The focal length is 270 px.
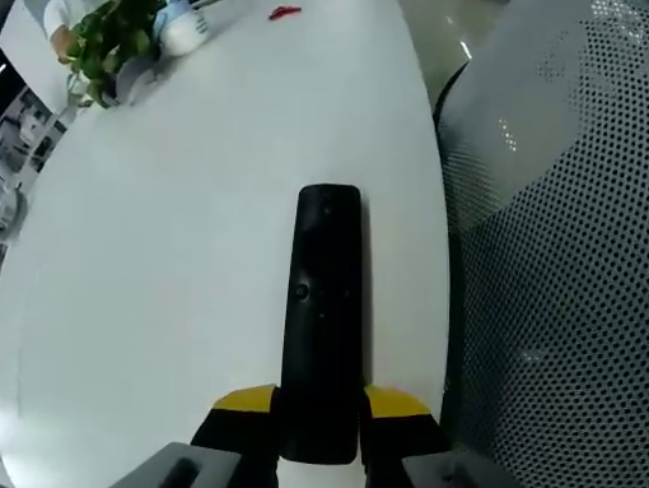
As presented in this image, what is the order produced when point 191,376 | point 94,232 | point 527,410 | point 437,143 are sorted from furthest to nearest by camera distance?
point 94,232 → point 437,143 → point 191,376 → point 527,410

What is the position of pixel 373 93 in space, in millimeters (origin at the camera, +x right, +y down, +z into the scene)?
(45, -138, 217)

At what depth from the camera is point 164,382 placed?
0.143 meters

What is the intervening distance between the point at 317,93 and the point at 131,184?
22.8cm

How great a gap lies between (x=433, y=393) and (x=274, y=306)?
0.101 meters

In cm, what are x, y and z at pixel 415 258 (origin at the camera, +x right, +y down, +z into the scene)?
(5.1, 0.8, 14.5)

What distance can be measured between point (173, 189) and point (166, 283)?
9.4cm

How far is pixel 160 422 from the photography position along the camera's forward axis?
130 mm

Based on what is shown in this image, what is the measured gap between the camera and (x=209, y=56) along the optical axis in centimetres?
37.0

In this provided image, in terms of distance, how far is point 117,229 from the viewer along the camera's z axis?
21.8 cm

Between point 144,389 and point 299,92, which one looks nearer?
point 144,389

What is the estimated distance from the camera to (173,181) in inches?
8.79

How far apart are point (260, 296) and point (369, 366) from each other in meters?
0.075

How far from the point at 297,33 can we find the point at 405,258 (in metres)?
0.397

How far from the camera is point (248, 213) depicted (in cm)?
18.5

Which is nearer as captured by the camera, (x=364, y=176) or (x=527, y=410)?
(x=527, y=410)

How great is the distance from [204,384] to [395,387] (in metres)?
0.113

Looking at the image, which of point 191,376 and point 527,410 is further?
point 191,376

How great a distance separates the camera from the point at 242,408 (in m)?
0.080

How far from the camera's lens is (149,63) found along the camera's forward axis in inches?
13.77

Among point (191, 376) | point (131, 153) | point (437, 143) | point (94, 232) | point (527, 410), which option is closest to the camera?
point (527, 410)

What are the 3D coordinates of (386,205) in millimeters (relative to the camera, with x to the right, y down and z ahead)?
(39, -24, 164)

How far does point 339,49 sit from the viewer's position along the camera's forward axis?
27.4 centimetres
